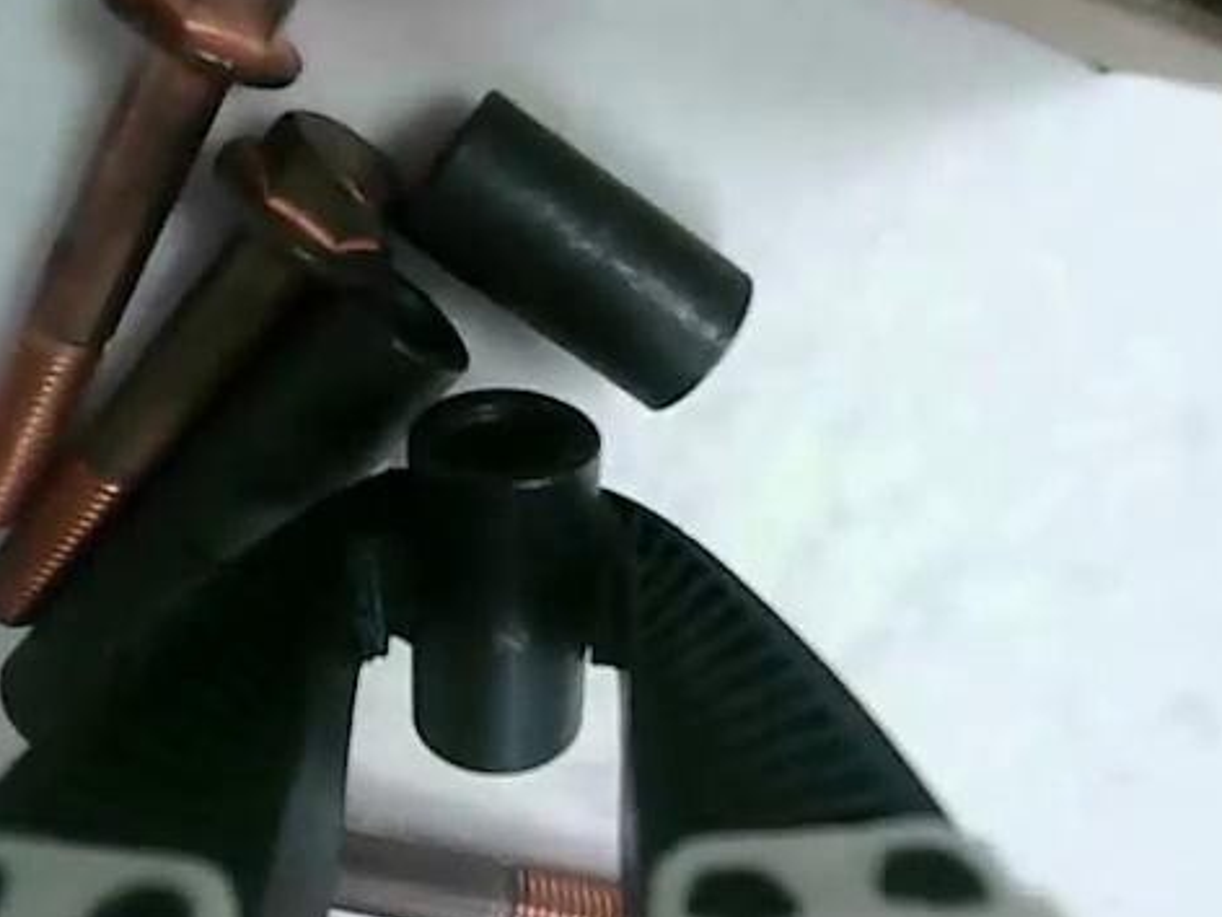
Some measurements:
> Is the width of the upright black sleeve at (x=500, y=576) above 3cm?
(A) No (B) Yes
A
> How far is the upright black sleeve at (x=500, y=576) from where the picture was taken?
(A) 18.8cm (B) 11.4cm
B
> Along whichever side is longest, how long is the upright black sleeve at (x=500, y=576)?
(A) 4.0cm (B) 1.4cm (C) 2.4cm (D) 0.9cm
A
